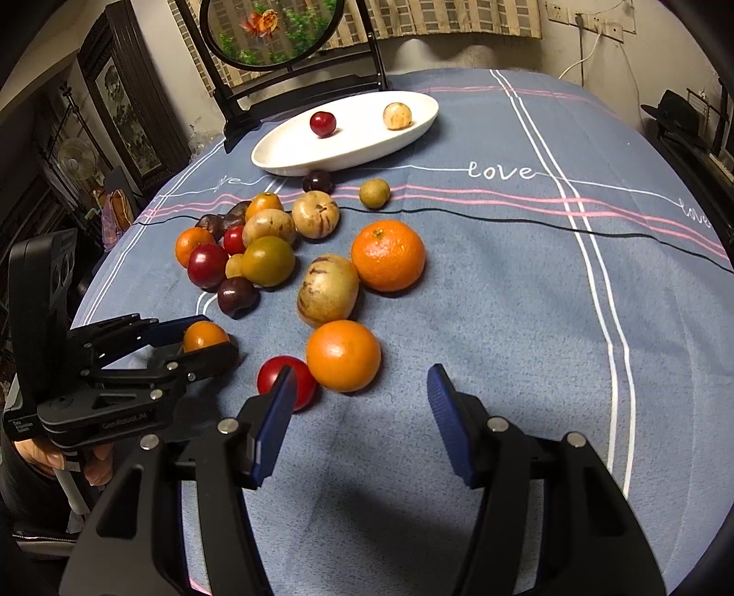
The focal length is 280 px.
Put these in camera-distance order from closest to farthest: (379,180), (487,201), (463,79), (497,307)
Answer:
(497,307) → (487,201) → (379,180) → (463,79)

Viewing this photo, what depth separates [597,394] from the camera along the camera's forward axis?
10.4cm

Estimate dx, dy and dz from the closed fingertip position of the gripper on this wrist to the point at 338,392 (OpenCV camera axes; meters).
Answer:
(-0.015, 0.015, 0.022)

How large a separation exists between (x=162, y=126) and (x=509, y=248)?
5.804 ft

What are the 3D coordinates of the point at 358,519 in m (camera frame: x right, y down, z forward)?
(-0.003, 0.108, 0.108)

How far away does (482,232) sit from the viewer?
0.19m

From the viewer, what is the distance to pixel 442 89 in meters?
0.38

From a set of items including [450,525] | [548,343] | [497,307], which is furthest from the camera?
[497,307]

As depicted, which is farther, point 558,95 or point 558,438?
point 558,95

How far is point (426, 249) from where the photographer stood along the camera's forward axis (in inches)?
7.60

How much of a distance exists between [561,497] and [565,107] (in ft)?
1.61

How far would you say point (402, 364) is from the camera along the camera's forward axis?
151mm

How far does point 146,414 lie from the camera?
103 millimetres

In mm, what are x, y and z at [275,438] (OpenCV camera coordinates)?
(-30, 47, 84)

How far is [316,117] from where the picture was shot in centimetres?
33.5

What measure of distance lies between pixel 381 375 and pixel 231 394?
3.95 inches

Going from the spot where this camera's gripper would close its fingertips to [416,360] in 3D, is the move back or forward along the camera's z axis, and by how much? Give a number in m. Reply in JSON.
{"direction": "forward", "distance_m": 0.021}

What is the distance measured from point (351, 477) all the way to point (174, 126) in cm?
182.9

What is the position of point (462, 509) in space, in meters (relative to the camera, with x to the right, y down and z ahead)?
(0.046, 0.098, 0.099)

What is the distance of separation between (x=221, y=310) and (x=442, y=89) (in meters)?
0.49

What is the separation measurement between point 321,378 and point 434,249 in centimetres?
11.6

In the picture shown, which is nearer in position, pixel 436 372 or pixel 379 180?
pixel 436 372

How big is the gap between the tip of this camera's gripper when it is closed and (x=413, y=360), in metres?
0.03

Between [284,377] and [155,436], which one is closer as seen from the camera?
[155,436]

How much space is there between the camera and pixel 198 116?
3.828 feet

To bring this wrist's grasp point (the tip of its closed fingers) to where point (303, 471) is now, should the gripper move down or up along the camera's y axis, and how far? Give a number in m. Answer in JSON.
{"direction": "down", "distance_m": 0.055}

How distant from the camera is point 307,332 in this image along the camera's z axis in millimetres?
183
